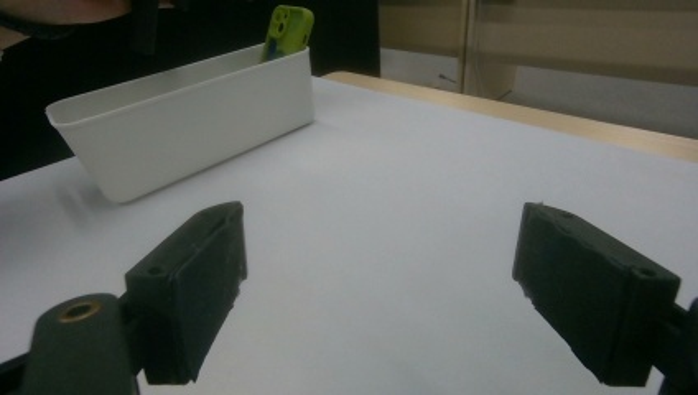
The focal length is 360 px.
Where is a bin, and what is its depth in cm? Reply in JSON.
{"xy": [190, 124], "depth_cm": 37.1}
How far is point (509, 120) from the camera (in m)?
0.429
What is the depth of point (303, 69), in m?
0.432
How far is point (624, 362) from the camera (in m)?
0.070
